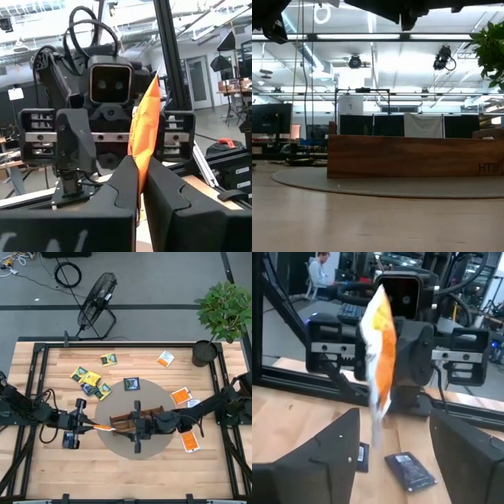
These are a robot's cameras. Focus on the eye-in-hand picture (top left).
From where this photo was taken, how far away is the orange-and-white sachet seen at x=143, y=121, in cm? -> 9.8 cm
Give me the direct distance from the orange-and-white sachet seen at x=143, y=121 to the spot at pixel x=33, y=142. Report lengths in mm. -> 162 mm
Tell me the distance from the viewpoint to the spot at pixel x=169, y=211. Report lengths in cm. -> 6.3 cm
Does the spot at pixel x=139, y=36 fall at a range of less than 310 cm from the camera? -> no
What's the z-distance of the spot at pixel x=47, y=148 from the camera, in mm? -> 228 mm
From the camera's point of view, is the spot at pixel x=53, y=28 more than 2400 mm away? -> yes
